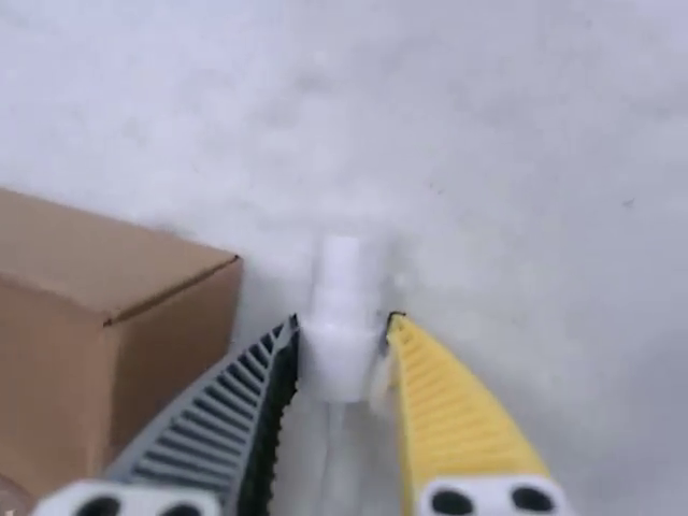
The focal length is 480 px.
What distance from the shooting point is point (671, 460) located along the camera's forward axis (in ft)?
0.419

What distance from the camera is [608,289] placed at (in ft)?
0.408

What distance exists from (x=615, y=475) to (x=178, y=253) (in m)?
0.137

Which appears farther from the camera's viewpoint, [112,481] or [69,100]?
[69,100]

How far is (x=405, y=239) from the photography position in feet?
0.446

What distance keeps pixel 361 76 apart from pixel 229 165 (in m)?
0.047

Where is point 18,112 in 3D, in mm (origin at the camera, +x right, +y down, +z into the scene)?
(-107, -48, 159)

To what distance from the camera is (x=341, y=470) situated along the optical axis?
154mm

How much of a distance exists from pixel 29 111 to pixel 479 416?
16.4cm

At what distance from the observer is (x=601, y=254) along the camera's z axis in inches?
4.84

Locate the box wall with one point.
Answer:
(97,289)

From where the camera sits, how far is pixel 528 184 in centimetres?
12.4

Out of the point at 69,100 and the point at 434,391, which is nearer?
the point at 434,391

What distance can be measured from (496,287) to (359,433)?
6.1cm

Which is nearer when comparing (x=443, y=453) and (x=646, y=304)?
(x=443, y=453)

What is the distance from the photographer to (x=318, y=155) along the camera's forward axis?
5.42 inches

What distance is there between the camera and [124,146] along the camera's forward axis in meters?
0.154

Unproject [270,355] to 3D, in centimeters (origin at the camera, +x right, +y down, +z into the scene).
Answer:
(-1.8, 2.2, 11.5)
